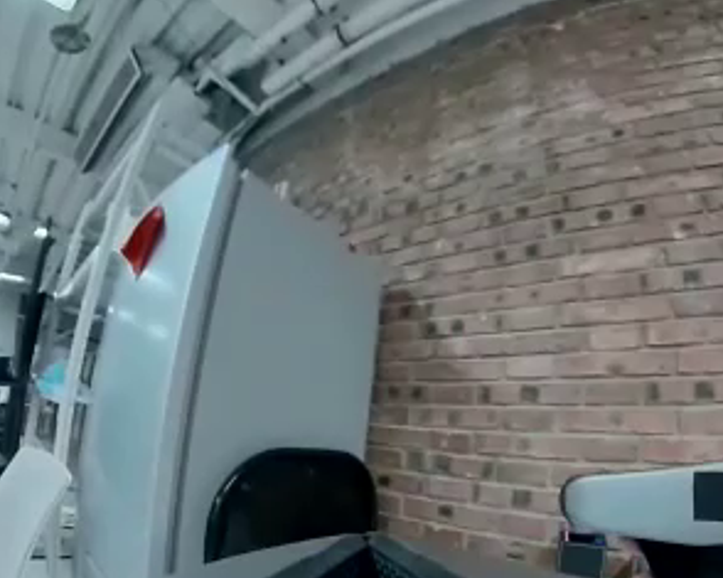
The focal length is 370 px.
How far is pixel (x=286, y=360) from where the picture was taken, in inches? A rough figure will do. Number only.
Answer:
28
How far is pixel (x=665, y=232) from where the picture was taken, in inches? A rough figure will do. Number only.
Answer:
27
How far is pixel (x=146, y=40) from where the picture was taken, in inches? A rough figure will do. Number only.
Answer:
69
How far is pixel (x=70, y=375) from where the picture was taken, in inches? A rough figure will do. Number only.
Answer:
32
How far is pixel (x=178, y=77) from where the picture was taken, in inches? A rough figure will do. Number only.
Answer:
68
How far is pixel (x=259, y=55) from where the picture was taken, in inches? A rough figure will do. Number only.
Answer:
59
